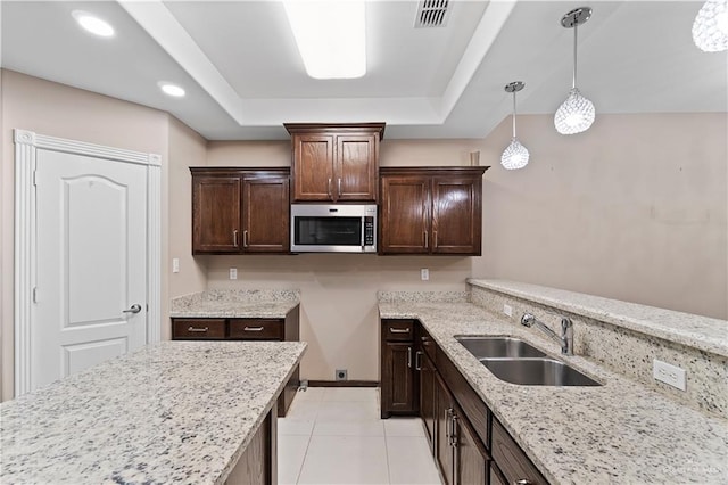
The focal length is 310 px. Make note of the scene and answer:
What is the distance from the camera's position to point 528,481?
88 cm

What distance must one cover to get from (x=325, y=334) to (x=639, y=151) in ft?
12.0

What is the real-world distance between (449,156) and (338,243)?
1.51m

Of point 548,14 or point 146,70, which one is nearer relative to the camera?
point 548,14

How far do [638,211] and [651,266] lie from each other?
1.86ft

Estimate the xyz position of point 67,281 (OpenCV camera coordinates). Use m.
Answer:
(-2.07, 0.27, 2.17)

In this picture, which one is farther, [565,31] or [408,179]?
[408,179]

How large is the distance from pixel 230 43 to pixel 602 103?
324 cm

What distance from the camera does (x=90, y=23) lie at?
1576 millimetres

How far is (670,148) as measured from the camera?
10.1 ft

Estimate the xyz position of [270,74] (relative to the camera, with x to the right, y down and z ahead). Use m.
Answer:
(-0.75, -1.34, 2.47)

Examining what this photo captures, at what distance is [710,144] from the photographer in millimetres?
3061

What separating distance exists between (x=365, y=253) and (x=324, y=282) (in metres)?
0.55

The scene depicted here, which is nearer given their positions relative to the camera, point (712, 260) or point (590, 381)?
point (590, 381)

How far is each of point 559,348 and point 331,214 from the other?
6.35 feet

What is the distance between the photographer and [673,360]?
111 cm

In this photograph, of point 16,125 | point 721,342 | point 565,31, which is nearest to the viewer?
point 721,342

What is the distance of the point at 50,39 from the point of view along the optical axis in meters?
1.69

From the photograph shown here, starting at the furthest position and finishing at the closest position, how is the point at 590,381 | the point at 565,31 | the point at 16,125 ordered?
1. the point at 16,125
2. the point at 565,31
3. the point at 590,381

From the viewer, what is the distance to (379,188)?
2885 mm

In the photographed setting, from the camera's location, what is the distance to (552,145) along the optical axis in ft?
10.3

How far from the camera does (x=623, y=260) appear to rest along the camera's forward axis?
3.10 metres

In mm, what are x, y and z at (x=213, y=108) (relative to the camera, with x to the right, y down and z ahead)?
(-1238, -1098, 2545)
